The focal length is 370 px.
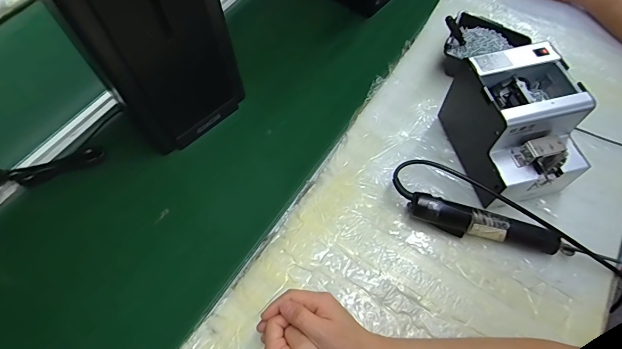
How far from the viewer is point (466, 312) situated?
489mm

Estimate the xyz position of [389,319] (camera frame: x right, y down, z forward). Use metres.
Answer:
(0.103, 0.191, 0.489)

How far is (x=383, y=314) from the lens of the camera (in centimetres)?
49.3

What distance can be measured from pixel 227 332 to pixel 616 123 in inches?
27.14

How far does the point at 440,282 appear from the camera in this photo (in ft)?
1.667

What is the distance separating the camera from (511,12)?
2.542 feet

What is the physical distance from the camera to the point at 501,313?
487 millimetres

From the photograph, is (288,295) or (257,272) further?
(257,272)

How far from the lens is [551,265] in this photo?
0.514 m

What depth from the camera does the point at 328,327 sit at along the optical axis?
0.404 m

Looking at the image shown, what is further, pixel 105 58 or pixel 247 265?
pixel 247 265

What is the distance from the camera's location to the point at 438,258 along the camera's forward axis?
0.524 metres

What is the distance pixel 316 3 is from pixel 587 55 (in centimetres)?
58.0

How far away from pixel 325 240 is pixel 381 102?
0.275 meters

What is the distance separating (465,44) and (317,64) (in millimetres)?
472

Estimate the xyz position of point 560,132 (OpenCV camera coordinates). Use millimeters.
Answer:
(348, -59, 520)

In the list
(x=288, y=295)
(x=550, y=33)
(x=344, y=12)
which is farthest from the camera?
(x=344, y=12)

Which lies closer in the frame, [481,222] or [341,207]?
[481,222]

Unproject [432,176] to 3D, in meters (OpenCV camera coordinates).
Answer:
(0.192, 0.003, 0.589)

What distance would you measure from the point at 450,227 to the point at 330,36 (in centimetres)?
63.2

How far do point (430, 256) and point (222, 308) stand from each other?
0.296 meters

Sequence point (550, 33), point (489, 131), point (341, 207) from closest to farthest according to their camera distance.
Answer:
point (489, 131)
point (341, 207)
point (550, 33)

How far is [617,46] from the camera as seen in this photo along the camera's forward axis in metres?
0.707
